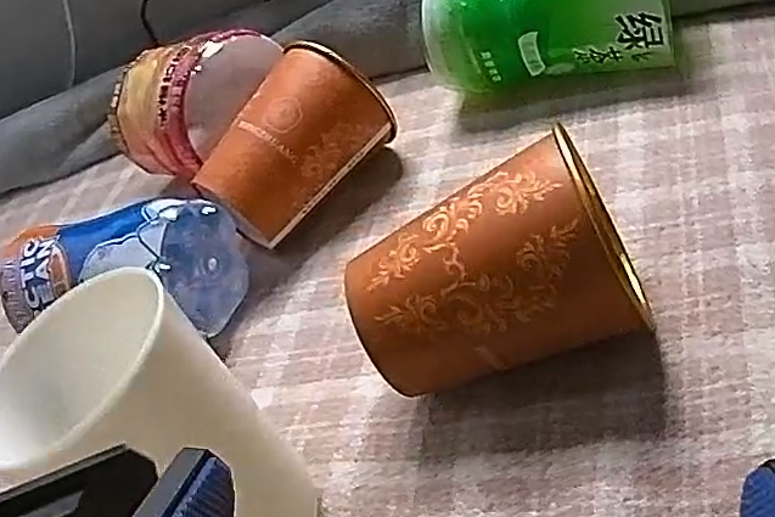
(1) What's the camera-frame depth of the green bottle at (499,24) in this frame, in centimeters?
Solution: 33.1 centimeters
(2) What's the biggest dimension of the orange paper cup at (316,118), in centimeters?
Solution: 8.4 centimeters
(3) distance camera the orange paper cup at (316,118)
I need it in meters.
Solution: 0.324 meters
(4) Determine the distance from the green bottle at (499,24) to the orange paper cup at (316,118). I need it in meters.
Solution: 0.093 meters
